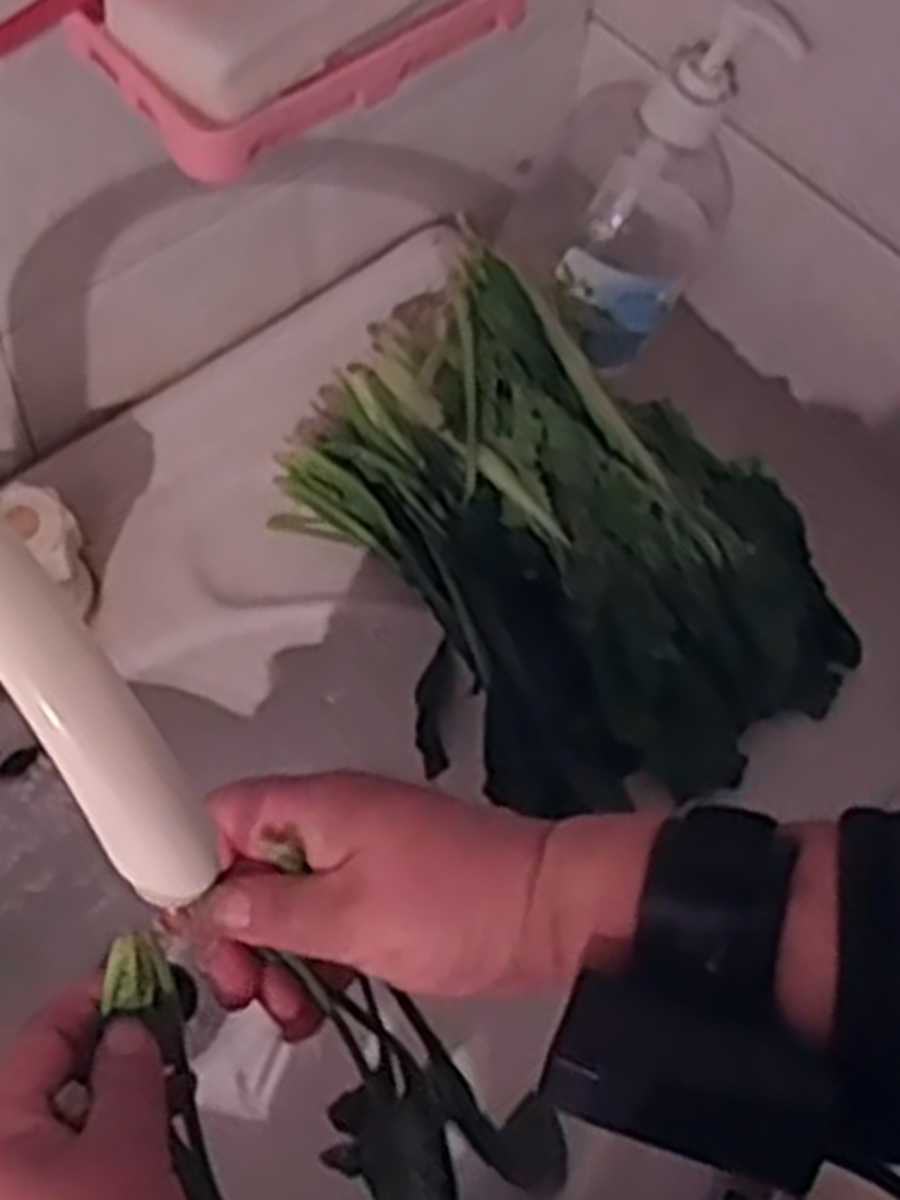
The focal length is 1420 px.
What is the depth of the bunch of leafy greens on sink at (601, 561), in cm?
58.0
